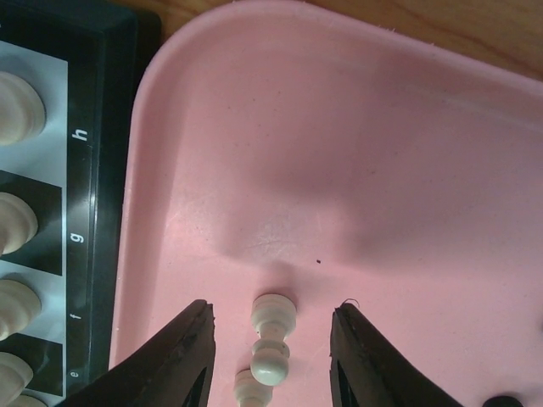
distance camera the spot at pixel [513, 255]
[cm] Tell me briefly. The range from the camera to the spot at pixel [513, 255] is 10.3 cm.
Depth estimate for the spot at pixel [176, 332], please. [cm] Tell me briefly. The z-distance from the camera to the spot at pixel [176, 332] is 7.1 cm.
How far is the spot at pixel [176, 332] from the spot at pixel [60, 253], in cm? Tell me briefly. From the spot at pixel [176, 332] to the spot at pixel [60, 253] it is 5.2 cm.
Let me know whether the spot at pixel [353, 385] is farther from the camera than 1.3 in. Yes.
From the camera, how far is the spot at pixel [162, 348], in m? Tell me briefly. Along the camera's viewing axis, the spot at pixel [162, 348] is 0.065 m out.
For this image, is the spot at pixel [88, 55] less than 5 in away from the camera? Yes.
